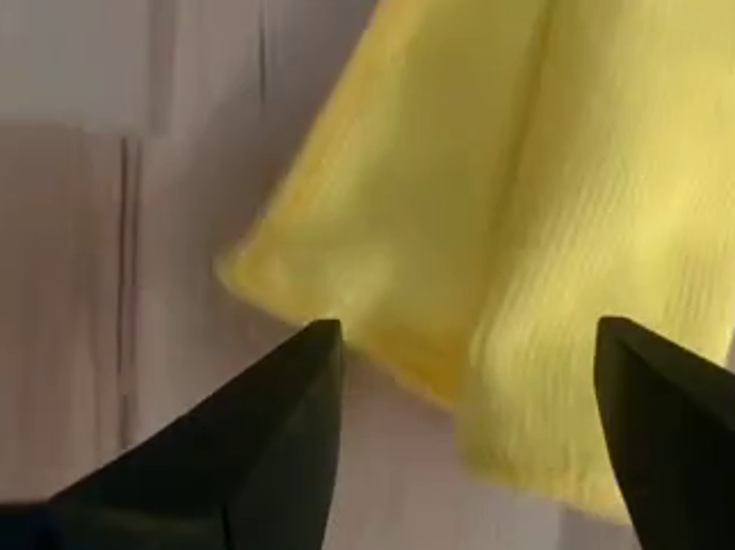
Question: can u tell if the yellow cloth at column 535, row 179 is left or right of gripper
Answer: It's right for the yellow cloth.

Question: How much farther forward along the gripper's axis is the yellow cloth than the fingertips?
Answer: Roughly 3.8 cm.

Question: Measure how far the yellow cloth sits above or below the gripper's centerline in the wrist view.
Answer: Should be 1.5 cm up.

